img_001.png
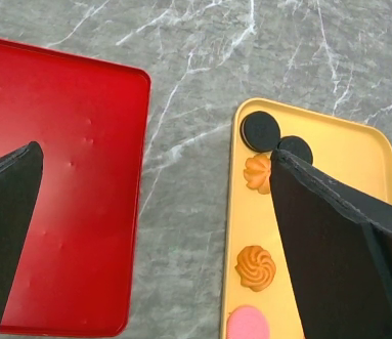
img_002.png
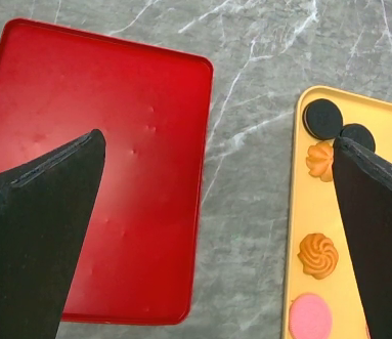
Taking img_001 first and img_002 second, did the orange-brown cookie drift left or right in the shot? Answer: right
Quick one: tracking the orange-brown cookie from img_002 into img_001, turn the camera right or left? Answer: left
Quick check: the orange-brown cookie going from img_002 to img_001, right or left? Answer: left
